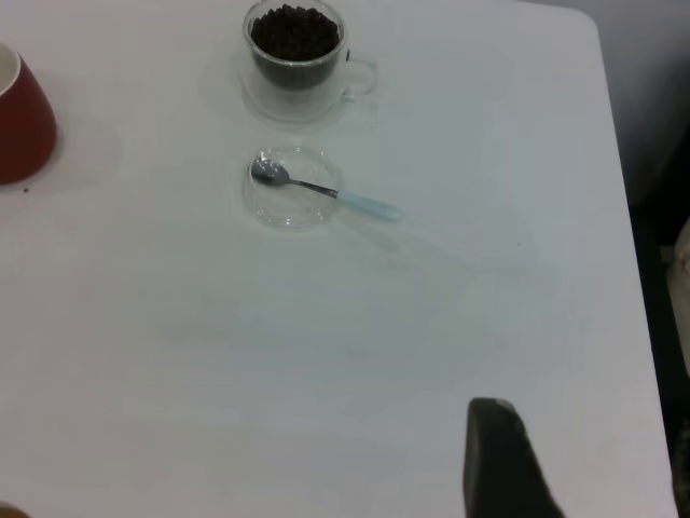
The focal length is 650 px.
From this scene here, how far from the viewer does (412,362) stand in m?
0.50

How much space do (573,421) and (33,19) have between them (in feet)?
1.98

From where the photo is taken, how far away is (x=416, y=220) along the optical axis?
22.14 inches

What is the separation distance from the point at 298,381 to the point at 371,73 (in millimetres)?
323

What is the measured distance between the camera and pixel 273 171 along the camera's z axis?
1.868ft

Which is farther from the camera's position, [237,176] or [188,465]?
[237,176]

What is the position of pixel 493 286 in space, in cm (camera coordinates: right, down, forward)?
(12.6, 1.7, 53.7)

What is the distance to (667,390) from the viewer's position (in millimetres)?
816

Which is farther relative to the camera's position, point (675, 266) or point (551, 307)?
point (675, 266)

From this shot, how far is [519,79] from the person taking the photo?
65.7 centimetres

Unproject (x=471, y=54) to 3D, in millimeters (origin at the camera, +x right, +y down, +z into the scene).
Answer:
(134, -214, 669)

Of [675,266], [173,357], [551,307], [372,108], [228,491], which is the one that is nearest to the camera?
[228,491]

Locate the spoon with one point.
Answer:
[325, 193]

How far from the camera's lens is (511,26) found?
69.4 cm

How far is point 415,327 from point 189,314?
6.88 inches

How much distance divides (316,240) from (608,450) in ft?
0.89

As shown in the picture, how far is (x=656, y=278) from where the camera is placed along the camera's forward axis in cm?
90.3

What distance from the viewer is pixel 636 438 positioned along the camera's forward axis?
48.3 cm
